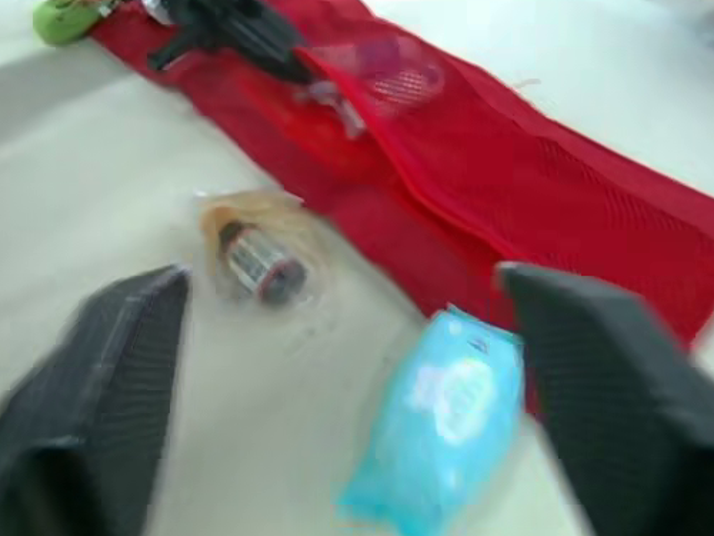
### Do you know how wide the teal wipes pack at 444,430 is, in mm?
48

